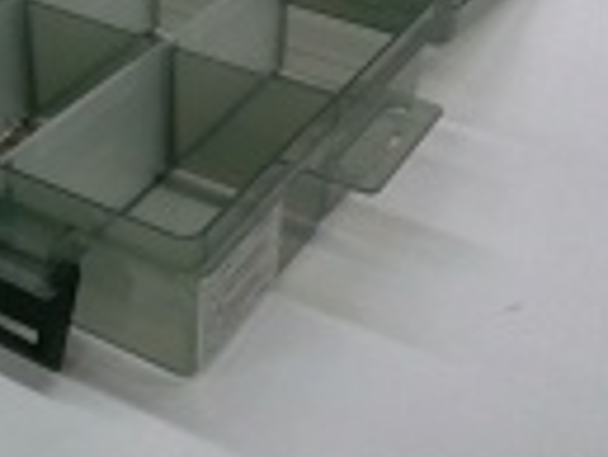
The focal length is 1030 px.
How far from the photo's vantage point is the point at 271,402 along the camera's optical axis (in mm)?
220

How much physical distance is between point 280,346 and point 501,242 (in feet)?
0.23

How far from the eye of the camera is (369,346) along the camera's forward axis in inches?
9.26

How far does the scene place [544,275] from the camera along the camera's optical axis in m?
0.26

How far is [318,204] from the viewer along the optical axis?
0.817 ft

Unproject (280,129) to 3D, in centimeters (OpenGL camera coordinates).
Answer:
(-0.6, 2.5, -25.2)

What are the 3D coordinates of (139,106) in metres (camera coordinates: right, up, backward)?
(-0.041, 0.031, -0.252)

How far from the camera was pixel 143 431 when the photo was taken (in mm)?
212

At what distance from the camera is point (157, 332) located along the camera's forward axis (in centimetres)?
21.6

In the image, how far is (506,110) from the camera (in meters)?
0.32

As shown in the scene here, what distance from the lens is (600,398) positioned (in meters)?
0.23

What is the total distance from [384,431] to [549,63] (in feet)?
0.56

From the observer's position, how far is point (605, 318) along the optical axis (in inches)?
9.75

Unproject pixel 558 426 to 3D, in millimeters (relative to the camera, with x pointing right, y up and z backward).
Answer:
(53, -41, -221)
